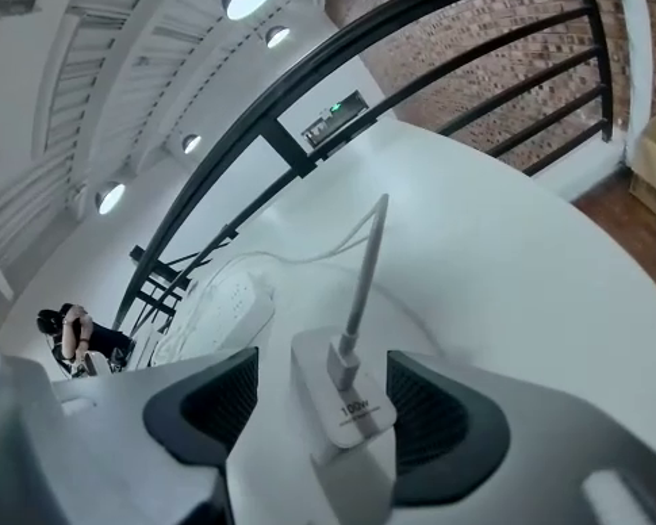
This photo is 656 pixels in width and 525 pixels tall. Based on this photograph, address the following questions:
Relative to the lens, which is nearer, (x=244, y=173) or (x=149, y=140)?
(x=149, y=140)

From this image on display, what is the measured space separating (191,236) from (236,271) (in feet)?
15.131

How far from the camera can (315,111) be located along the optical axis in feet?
12.941

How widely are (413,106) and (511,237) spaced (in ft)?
13.600

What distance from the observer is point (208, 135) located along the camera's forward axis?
4.045 m

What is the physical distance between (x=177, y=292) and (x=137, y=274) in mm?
2124

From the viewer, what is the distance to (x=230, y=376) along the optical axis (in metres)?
0.065

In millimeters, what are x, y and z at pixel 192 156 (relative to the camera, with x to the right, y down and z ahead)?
(-3518, -2724, 4295)

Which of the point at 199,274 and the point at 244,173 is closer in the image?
the point at 199,274

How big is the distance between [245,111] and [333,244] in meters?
0.541

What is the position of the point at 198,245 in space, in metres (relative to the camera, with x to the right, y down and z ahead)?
(-2.718, -0.331, 3.820)

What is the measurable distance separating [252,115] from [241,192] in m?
4.704

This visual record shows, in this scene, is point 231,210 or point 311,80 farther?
point 231,210

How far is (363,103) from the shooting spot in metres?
3.867

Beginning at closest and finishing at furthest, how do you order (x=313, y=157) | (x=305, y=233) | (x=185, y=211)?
(x=305, y=233)
(x=313, y=157)
(x=185, y=211)

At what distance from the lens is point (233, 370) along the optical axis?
0.218 feet

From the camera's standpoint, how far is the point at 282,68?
326.9cm

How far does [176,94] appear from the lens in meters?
2.462

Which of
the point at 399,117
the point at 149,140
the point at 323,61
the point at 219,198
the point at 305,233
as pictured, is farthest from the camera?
the point at 219,198

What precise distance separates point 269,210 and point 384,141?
0.315 m

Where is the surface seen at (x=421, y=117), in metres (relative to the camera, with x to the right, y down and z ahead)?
(1.654, -2.531, 2.901)

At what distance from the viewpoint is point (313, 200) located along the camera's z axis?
13.01 inches

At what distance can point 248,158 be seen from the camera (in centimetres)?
430.8
